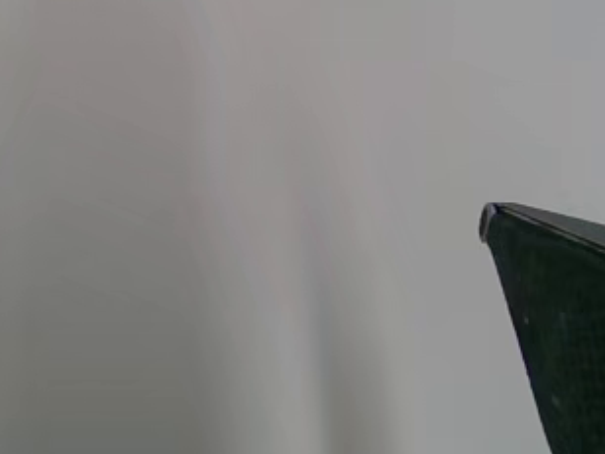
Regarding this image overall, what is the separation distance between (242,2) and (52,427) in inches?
4.31

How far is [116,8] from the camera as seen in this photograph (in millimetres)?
188

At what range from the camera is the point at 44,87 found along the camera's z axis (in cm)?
17.8

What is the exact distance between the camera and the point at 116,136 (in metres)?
0.174

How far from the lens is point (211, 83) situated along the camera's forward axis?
0.595ft

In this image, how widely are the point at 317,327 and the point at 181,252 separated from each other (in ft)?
0.105

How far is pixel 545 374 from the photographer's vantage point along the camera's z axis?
0.314ft

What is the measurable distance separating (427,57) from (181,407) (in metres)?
0.099

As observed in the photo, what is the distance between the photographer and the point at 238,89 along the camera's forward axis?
7.15 inches

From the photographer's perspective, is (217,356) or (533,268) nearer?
(533,268)

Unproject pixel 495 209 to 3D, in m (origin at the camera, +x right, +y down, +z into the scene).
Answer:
(0.024, -0.003, 0.105)

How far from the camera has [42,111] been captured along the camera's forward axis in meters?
0.175

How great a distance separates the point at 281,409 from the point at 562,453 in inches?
2.85

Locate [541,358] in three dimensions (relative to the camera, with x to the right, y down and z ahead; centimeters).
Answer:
(2.7, 1.5, 9.7)

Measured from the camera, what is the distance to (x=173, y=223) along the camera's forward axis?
16.8 centimetres

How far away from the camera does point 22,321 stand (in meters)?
0.157

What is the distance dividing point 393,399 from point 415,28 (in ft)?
0.291

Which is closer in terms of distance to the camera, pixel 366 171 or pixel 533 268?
pixel 533 268

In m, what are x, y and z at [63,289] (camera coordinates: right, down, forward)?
(-0.051, 0.014, 0.160)

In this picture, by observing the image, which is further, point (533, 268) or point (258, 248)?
point (258, 248)

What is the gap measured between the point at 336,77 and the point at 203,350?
71mm
